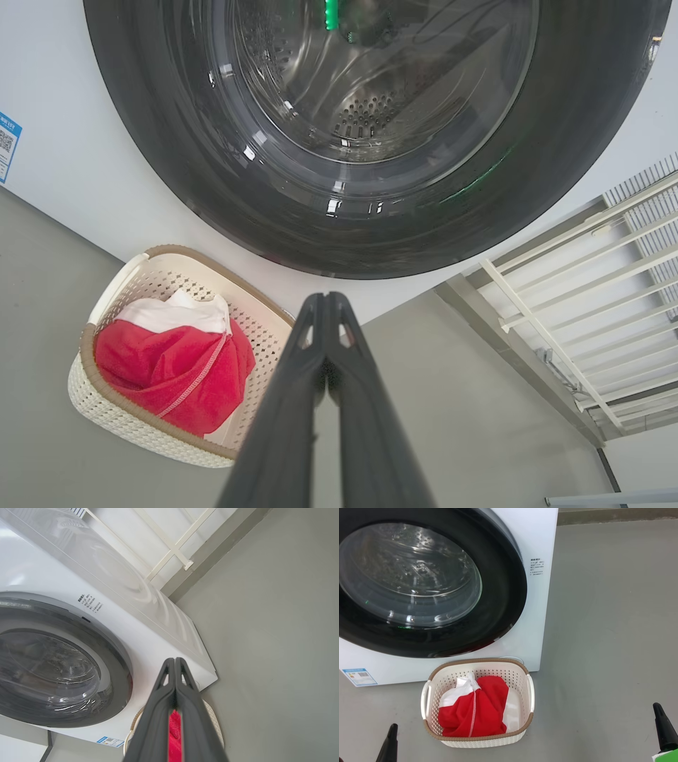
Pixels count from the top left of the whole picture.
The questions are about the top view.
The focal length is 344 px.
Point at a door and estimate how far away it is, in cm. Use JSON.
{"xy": [190, 155], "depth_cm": 36.1}
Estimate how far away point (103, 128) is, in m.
0.375
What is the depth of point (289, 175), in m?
0.401
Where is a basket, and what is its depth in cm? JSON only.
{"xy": [113, 417], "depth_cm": 31.6}
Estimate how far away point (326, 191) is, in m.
0.412
